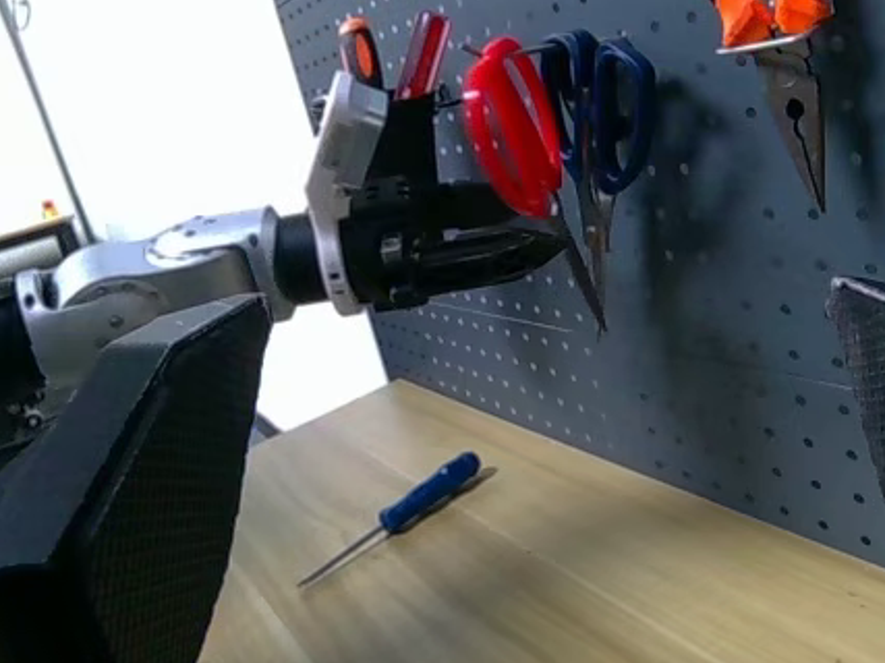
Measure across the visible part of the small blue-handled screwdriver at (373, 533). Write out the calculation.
True span ≈ 14.8 cm
Edge pixels: (302, 586), (477, 459)
Span in the image = √((477 − 302)² + (586 − 459)²) = 216 px
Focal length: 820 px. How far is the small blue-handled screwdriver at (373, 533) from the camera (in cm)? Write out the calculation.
Distance from the camera = focal length × true span / span in the image = 820 × 14.8 / 216 = 56.2 cm
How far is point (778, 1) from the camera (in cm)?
30.7
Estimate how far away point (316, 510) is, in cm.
64.3
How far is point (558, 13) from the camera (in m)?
0.448
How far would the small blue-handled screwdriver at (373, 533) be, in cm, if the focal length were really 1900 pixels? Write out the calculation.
Distance from the camera = focal length × true span / span in the image = 1900 × 14.8 / 216 = 130.2 cm
